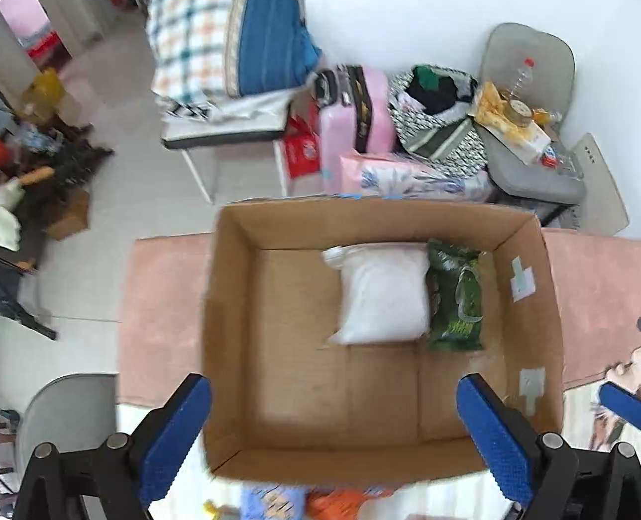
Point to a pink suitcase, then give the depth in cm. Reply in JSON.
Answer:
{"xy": [356, 114], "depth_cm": 76.9}

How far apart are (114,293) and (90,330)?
0.730 ft

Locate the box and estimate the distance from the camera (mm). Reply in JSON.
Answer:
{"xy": [241, 258], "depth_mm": 329}

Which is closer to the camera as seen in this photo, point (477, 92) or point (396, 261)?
point (396, 261)

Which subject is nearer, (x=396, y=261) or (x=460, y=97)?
(x=396, y=261)

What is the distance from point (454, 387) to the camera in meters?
0.309

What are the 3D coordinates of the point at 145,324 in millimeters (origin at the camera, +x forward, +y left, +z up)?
(354, 236, -81)

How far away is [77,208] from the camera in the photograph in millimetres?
1191

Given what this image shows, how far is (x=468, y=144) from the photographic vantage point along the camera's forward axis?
81.3 cm

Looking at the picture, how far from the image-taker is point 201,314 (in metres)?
0.242

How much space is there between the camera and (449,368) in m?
0.317

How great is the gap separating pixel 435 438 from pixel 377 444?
6.8 centimetres

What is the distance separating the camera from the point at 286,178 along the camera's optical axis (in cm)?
111.9

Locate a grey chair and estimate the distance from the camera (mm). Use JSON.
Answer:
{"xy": [527, 172], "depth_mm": 751}

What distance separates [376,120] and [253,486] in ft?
2.772

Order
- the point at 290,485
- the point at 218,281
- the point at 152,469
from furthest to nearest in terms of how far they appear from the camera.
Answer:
the point at 218,281 → the point at 290,485 → the point at 152,469

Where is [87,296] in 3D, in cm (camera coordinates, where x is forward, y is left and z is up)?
(112.7, 110.2, -14.3)

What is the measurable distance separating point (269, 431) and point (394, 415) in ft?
0.465

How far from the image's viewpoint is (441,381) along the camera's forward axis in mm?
312

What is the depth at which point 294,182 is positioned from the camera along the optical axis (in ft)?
3.926
